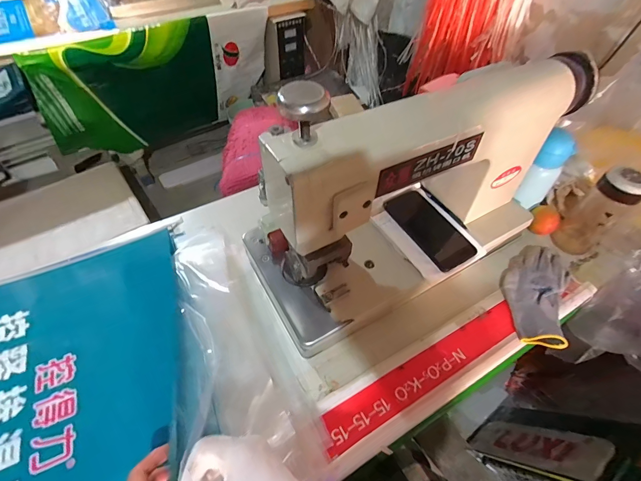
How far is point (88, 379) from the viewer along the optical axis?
45.0cm

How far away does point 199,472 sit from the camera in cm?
30.4

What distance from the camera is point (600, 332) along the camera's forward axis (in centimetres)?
60.9

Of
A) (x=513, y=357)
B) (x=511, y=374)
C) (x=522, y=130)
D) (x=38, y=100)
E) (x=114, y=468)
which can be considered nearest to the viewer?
(x=114, y=468)

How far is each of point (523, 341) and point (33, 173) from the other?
2.117m

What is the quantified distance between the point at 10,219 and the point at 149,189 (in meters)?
0.555

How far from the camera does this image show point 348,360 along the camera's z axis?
1.693 feet

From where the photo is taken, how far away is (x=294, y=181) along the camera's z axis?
0.339 metres

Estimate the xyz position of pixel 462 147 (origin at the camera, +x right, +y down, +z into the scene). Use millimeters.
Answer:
(182, -119, 434)

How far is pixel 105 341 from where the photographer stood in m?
0.480

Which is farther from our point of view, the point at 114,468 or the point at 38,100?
the point at 38,100

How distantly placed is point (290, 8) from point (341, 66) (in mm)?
352

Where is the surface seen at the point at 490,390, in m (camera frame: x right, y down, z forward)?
(0.552, 0.488, 1.100)

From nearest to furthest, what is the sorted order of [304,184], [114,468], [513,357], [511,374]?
[304,184]
[114,468]
[513,357]
[511,374]

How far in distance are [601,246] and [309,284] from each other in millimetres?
556

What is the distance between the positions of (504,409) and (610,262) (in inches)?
26.19

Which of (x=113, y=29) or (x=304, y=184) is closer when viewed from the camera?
(x=304, y=184)

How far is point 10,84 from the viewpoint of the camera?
1936 millimetres

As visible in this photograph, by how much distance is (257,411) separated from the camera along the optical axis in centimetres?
43.8

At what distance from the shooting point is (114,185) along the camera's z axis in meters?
1.424

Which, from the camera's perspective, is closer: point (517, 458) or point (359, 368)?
point (359, 368)

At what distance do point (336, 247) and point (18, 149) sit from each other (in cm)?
200.7

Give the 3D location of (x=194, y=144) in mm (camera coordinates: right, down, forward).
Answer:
(-674, -511, 1801)
